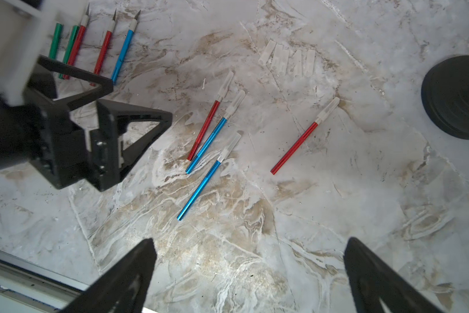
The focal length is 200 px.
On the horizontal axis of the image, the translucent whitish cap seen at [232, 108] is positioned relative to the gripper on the left.
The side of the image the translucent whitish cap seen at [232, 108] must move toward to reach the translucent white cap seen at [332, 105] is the right.
